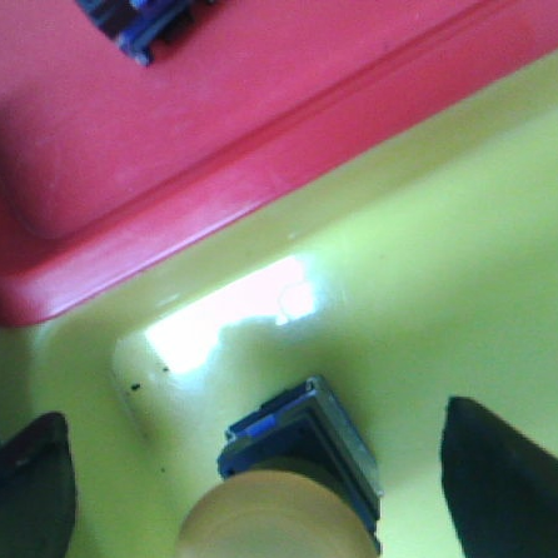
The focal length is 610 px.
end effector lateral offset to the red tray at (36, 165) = 0.071 metres to the left.
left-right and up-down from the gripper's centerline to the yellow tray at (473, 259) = 0.060 metres to the right; 0.016 metres up.
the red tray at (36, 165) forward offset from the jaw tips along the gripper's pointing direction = 0.096 metres.
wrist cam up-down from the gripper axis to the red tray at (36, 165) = 0.038 metres up.
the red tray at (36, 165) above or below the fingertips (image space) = Above.
